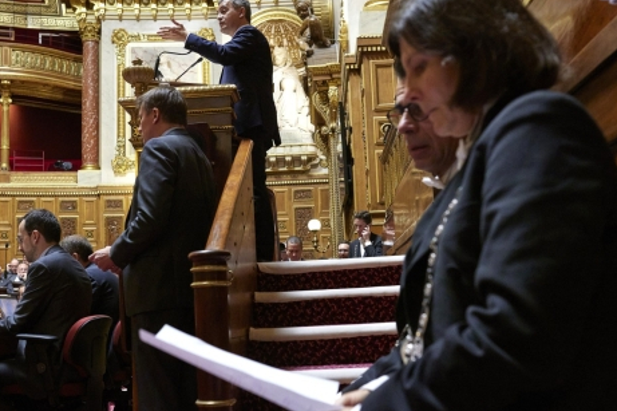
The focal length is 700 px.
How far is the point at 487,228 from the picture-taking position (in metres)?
0.96

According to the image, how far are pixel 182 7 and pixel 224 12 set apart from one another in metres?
13.4

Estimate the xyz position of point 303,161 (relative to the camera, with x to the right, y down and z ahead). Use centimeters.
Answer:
(-12, -96, 1539)

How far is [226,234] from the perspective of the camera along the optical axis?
105 inches

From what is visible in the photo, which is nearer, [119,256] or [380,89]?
[119,256]

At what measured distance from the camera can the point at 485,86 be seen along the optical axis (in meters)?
1.10

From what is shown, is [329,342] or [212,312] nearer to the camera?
[212,312]

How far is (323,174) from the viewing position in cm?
1546

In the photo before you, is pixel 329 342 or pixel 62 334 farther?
pixel 62 334

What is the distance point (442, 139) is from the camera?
1445 mm

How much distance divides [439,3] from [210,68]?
15.4 meters

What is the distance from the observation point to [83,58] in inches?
669

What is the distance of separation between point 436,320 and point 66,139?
20.6 m

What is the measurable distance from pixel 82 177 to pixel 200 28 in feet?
14.6

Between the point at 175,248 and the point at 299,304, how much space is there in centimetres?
82

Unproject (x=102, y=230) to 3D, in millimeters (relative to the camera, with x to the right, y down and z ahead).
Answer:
(-4793, 592, 16184)

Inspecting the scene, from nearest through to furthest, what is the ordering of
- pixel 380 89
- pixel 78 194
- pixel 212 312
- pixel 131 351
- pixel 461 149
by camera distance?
pixel 461 149, pixel 212 312, pixel 131 351, pixel 380 89, pixel 78 194

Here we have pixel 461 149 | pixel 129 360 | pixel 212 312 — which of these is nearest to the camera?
pixel 461 149

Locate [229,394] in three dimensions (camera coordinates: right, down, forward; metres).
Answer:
(-0.27, 0.64, 2.37)

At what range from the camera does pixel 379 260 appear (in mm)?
3558

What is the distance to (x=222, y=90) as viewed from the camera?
387 cm

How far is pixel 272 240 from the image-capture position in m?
4.16

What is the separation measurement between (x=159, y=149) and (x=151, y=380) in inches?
36.3
